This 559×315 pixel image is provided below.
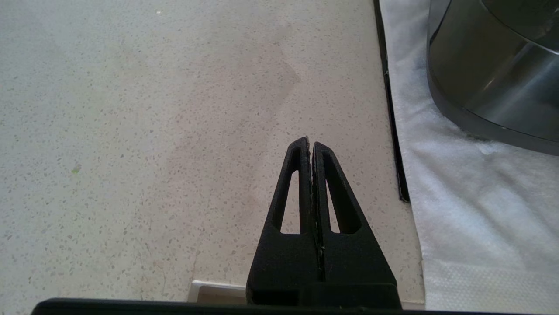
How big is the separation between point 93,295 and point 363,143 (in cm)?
32.4

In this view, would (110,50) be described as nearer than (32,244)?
No

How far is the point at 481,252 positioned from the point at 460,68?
0.187 meters

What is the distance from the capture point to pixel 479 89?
0.916ft

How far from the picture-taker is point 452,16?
0.287 metres

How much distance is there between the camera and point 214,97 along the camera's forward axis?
1.256 ft

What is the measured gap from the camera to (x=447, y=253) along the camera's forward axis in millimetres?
287

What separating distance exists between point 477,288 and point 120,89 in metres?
0.475

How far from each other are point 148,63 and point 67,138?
149 mm

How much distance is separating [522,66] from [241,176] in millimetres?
280

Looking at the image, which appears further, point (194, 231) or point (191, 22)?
point (191, 22)

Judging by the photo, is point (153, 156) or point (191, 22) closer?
point (153, 156)

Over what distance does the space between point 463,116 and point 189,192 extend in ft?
1.021

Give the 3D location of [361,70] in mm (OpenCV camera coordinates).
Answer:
(120, -134, 422)

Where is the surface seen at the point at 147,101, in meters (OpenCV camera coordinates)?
(-0.175, -0.078, 0.375)

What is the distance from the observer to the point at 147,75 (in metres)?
0.400

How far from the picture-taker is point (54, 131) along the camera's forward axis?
348 millimetres

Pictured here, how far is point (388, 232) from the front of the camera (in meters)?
0.301

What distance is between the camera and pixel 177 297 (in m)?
0.261

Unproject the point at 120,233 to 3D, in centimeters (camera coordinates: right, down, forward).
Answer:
(-16.2, 7.4, 28.8)

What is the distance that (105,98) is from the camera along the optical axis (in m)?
0.376
